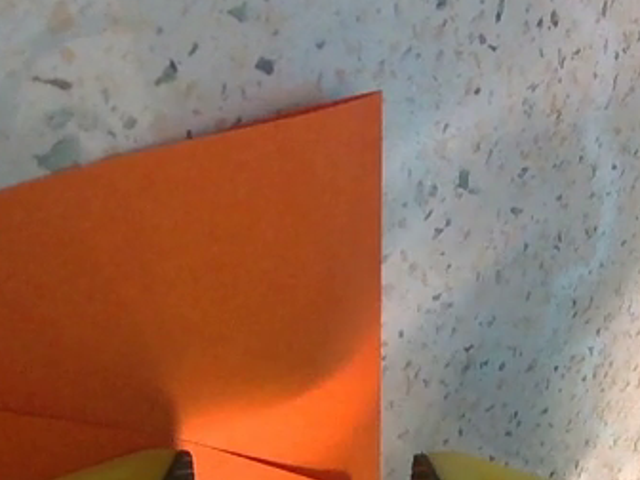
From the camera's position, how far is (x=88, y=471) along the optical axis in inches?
3.18

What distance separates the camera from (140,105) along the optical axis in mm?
77

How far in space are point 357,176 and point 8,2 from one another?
0.05 metres

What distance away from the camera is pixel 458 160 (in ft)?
0.40

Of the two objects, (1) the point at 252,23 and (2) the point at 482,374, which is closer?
(1) the point at 252,23

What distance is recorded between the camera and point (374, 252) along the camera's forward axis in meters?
0.11

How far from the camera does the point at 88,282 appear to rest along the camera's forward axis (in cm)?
7.7

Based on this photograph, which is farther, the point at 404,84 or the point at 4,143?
the point at 404,84

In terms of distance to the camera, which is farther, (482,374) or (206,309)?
(482,374)

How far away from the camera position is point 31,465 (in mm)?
78

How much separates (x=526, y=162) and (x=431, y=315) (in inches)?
1.37

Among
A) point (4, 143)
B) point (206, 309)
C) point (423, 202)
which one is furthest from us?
point (423, 202)

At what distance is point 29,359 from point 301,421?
0.151 ft

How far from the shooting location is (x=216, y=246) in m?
0.09

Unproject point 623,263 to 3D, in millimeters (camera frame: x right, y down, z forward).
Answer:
(75, 6, 186)

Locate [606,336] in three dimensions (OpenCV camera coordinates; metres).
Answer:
(0.072, 0.024, 0.191)

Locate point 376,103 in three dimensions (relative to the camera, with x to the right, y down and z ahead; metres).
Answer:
(0.008, -0.019, 0.103)

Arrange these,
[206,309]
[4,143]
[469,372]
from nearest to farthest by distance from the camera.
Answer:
[4,143], [206,309], [469,372]

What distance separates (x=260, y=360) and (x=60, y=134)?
1.64 inches

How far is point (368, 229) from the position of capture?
108 millimetres

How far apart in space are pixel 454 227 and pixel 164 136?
0.06 metres

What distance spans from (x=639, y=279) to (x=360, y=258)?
0.12 metres

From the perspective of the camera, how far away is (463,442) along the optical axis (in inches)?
5.92
